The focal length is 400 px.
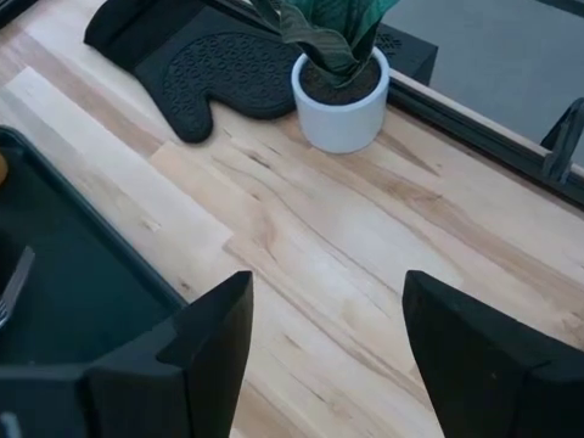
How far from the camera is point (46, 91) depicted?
0.537 metres

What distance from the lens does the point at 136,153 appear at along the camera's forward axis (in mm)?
475

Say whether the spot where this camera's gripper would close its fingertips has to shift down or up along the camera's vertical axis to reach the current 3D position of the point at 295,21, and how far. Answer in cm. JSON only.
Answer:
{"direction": "up", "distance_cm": 15.4}

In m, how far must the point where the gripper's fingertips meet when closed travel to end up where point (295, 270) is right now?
0.285

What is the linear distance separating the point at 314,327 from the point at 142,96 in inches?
14.40

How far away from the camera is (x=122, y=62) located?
525 mm

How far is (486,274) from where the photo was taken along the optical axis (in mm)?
368

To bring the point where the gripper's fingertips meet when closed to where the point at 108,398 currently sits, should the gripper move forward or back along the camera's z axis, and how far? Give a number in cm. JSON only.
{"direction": "back", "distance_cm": 6.9}

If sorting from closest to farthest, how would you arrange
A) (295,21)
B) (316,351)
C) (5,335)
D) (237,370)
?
(237,370) < (295,21) < (316,351) < (5,335)

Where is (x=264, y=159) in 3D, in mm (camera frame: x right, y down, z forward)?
(-31, -67, 449)

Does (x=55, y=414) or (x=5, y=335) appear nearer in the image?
(x=55, y=414)

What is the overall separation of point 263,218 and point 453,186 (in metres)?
0.200

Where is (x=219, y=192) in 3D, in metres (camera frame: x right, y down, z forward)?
(-0.080, -0.029, 0.439)

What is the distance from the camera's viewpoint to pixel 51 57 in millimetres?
563

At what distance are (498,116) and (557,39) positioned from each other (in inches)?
17.29

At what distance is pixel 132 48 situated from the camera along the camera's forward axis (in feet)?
1.740

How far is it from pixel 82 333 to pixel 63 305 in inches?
1.54

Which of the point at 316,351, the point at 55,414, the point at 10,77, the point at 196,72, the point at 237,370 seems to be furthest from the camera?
the point at 10,77

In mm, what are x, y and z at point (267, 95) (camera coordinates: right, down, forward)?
(-29, -145, 466)

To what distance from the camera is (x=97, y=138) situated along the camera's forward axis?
49.2cm

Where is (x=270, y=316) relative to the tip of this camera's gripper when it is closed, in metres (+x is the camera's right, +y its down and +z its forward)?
(-0.031, 0.074, 0.268)

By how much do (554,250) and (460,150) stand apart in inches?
5.29

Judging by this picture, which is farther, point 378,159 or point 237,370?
point 378,159

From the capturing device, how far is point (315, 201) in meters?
0.420

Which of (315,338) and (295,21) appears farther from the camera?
(315,338)

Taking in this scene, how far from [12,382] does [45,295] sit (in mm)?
449

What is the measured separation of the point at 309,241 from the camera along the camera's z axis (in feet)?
1.322
